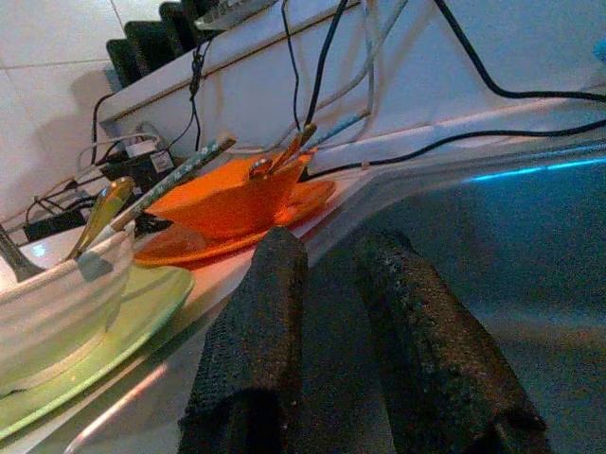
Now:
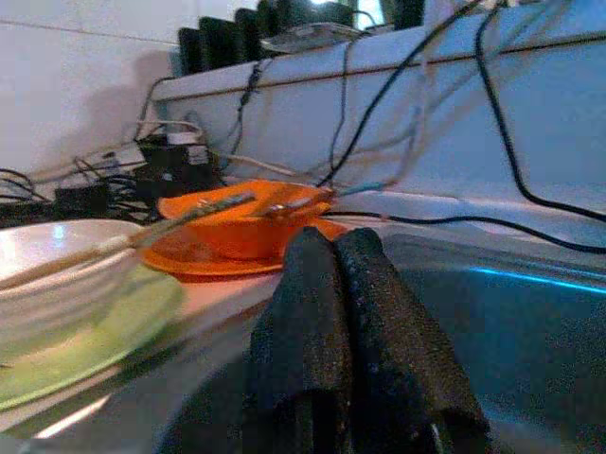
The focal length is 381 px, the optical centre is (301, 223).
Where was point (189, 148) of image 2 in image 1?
[151, 157]
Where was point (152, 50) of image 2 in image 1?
[86, 71]
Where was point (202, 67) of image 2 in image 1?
[141, 74]
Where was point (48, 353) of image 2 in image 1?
[63, 362]
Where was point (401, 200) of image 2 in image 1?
[377, 142]
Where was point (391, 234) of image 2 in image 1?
[376, 175]
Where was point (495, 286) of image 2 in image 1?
[492, 189]
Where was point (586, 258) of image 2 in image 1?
[570, 139]
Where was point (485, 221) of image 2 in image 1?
[465, 138]
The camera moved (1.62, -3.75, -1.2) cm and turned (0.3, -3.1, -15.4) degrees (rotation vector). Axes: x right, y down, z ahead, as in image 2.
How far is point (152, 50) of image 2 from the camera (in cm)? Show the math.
Same point in image 1: (86, 71)
Lens distortion: small
With the camera's turn undone = (86, 71) rotated by (-0.3, 3.1, 15.4) degrees = (159, 30)
Disparity in y = 30 - 50 = -20 px
Pixels from centre = 30 - 223 = -193 px
Depth = (focal length * move down - pixels from centre * move ahead) / disparity = (381 * (-3.75) - (-193) * (-1.2)) / (-20) = (-1428.75 - 231.6) / (-20) = -1660.35 / (-20) = 83.0 cm
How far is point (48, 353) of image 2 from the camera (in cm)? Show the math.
Same point in image 1: (63, 362)
Lens distortion: small
With the camera's turn undone = (63, 362) rotated by (-0.3, 3.1, 15.4) degrees = (63, 296)
Disparity in y = 296 - 353 = -57 px
Pixels from centre = 296 - 223 = 73 px
Depth = (focal length * move down - pixels from centre * move ahead) / disparity = (381 * (-3.75) - 73 * (-1.2)) / (-57) = (-1428.75 - (-87.6)) / (-57) = -1341.15 / (-57) = 23.5 cm
